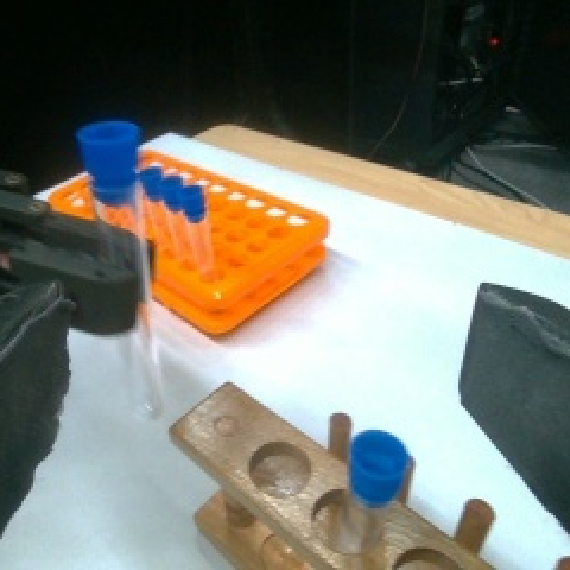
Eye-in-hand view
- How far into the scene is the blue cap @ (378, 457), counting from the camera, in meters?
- Approx. 0.146 m
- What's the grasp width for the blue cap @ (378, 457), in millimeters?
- Approx. 15 mm
